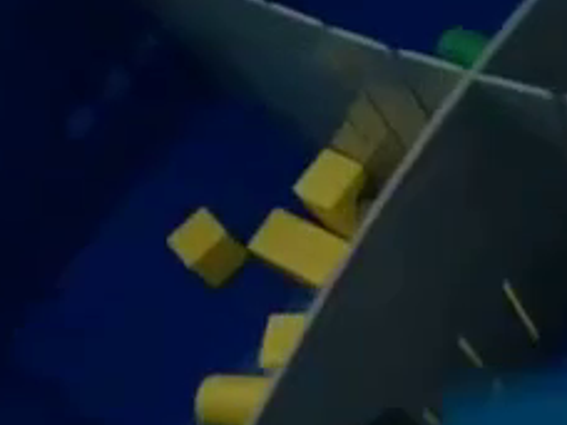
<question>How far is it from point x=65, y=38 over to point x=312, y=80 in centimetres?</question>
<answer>21.2 cm</answer>
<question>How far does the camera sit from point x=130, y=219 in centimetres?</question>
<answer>56.8 cm</answer>
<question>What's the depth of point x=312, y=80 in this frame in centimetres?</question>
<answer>37.0 cm</answer>
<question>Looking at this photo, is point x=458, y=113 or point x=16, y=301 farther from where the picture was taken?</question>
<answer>Point x=16, y=301</answer>
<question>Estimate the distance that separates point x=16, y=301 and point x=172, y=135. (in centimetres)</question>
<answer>14.6 cm</answer>
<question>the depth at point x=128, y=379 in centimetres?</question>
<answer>50.7 cm</answer>
